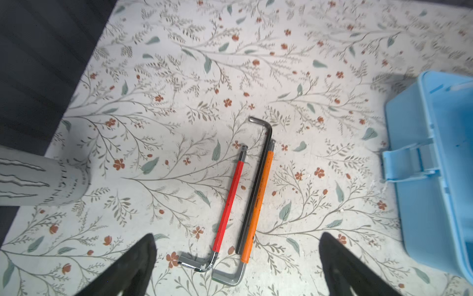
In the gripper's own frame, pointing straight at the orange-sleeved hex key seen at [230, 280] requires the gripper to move down.
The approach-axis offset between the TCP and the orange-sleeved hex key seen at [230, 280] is 65 millimetres.
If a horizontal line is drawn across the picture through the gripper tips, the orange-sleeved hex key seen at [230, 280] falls below it.
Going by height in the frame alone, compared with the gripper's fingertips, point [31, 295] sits lower.
